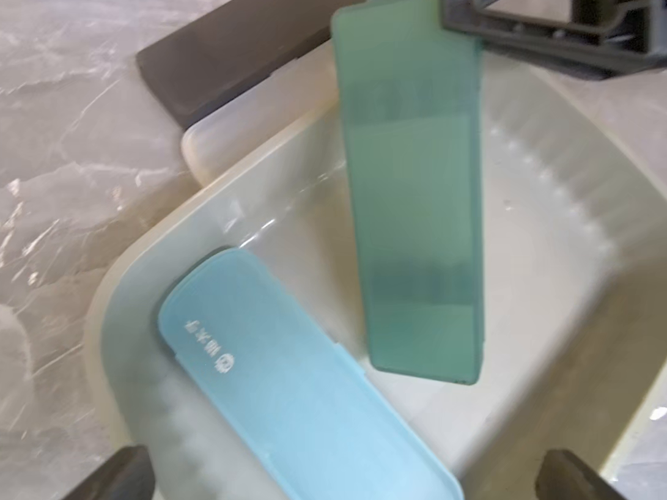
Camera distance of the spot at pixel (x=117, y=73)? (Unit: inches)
That's 13.2 in.

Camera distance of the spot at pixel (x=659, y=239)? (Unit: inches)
That's 11.5 in.

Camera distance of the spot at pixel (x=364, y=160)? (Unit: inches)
That's 8.3 in.

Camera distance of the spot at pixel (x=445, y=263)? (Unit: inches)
That's 8.5 in.

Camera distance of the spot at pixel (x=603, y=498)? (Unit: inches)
That's 3.0 in.

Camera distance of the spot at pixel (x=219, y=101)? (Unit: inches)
That's 12.3 in.

